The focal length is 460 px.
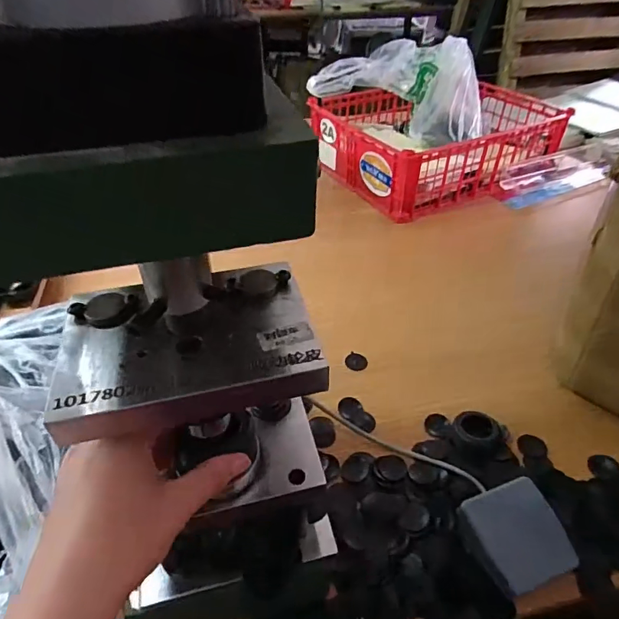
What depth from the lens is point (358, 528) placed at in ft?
1.429

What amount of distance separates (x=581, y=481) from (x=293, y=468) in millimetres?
327

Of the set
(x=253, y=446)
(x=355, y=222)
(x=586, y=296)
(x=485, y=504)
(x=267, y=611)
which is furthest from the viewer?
(x=355, y=222)

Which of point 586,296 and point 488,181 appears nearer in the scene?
point 586,296

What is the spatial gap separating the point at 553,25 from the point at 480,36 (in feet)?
1.242

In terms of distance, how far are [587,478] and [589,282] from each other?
0.204 m

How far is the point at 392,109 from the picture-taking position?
1075 mm

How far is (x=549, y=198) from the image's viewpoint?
896mm

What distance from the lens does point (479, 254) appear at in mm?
784

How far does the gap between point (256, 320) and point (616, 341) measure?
1.380 ft

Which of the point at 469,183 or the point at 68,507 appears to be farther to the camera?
the point at 469,183

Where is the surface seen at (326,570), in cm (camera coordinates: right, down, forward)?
(1.4, 21.8, 38.8)

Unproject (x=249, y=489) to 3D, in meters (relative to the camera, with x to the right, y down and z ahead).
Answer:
(-0.040, 0.121, 0.312)

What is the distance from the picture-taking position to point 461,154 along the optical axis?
0.836 meters

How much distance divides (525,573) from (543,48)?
6.375ft

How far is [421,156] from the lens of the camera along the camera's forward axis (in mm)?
796

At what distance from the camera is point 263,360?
24.1 centimetres

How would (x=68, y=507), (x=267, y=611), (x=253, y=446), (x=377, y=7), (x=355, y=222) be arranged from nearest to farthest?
(x=68, y=507)
(x=253, y=446)
(x=267, y=611)
(x=355, y=222)
(x=377, y=7)

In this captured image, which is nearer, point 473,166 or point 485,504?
point 485,504

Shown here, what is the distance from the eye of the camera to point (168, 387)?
8.97 inches

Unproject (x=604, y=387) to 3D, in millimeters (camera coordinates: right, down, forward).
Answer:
(327, 87, 513)

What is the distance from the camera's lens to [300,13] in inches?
95.25

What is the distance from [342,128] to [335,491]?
0.708 m
